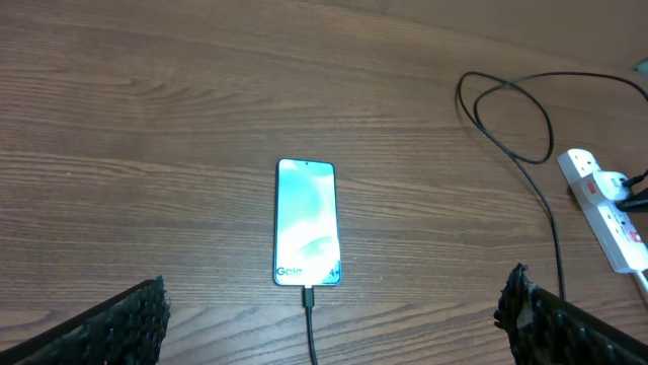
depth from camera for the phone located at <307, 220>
0.393 m.

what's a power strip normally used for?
It lets you plug several devices into one wall outlet.

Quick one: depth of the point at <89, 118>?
0.388 m.

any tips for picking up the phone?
grip the sides gently, mind the cable

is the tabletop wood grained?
yes, brown wood grain

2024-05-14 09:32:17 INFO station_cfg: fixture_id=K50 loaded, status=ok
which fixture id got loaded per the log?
K50

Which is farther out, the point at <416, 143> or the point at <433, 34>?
The point at <433, 34>.

